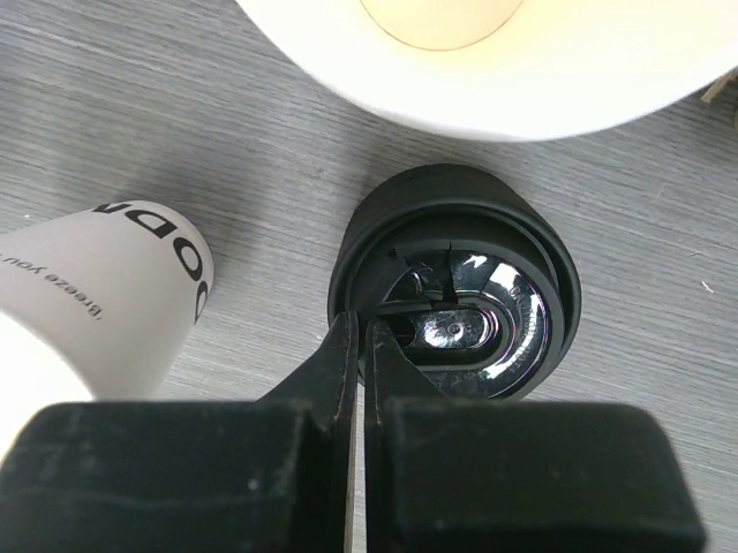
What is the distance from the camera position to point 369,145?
0.19 metres

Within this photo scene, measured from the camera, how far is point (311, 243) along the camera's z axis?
8.11 inches

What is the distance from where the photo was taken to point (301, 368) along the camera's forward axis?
0.10m

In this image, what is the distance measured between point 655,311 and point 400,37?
17.0cm

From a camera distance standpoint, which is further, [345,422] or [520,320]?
[520,320]

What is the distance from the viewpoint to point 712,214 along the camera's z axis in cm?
19.3

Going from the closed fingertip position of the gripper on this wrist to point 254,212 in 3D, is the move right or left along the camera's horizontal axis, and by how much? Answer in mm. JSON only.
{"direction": "left", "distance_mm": 49}

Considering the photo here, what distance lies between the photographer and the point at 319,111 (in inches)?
7.17

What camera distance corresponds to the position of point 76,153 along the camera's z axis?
193mm

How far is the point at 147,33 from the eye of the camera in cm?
17.3

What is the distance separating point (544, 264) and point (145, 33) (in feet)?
0.56

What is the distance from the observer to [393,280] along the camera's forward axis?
14.1cm

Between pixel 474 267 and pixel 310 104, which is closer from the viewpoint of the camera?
pixel 474 267

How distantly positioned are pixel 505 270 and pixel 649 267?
0.353 feet

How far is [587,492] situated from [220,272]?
20.4cm

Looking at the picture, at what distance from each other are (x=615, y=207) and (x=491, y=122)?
6.31 inches

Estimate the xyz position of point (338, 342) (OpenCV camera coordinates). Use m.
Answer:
(-0.008, 0.017, 0.117)

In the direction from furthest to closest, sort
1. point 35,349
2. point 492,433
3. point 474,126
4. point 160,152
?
1. point 160,152
2. point 35,349
3. point 474,126
4. point 492,433

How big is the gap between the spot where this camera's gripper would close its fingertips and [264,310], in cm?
8.8

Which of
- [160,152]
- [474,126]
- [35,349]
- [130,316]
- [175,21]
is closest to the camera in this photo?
[474,126]

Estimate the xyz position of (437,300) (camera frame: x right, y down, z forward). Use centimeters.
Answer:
(2.1, 0.8, 14.4)

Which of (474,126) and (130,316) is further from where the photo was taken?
(130,316)

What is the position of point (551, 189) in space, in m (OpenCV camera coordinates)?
(0.077, -0.037, 0.191)

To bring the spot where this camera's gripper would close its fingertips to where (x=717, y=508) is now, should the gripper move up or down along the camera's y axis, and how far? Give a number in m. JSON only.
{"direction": "down", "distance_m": 0.120}

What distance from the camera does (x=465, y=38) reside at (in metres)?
0.16

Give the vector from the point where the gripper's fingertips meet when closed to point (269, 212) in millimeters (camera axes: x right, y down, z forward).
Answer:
(-42, -46, 51)
